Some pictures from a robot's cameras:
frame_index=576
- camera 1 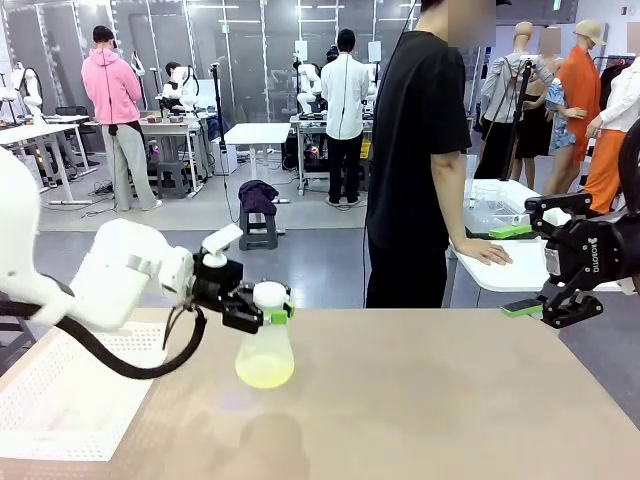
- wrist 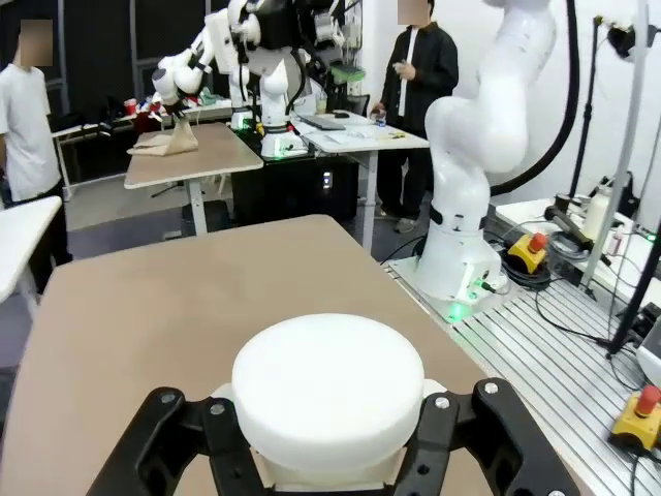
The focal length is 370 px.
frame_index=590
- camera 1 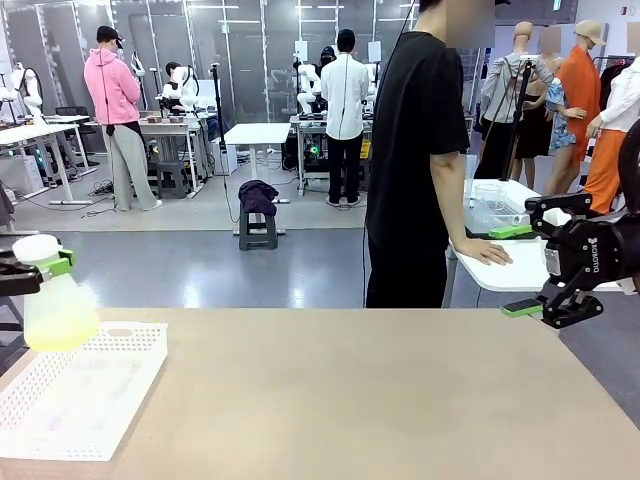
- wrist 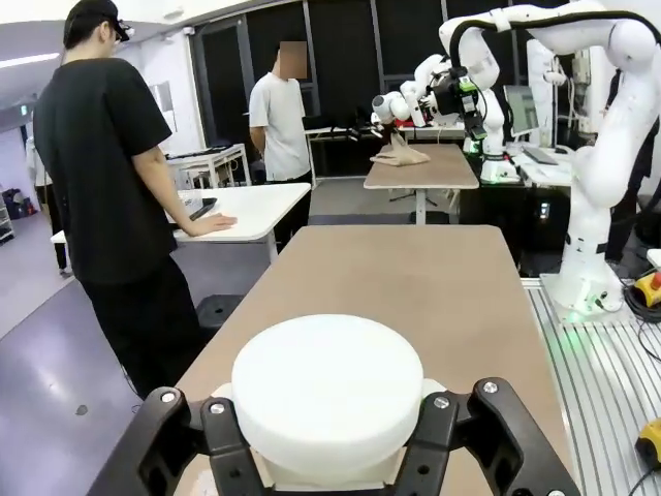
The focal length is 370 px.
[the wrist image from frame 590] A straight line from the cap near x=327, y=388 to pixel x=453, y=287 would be 0.703 metres long.
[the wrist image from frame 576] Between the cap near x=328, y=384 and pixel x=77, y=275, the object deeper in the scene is pixel x=77, y=275.
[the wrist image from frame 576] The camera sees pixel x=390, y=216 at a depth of 2.805 metres.
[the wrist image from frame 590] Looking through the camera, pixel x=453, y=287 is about 0.751 metres away.
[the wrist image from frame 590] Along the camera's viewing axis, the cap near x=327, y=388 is 0.099 metres out.
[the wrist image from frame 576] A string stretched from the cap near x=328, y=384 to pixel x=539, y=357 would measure 0.661 metres.
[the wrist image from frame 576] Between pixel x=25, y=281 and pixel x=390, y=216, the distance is 2.429 metres.
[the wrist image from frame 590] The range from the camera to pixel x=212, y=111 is 5.253 metres.
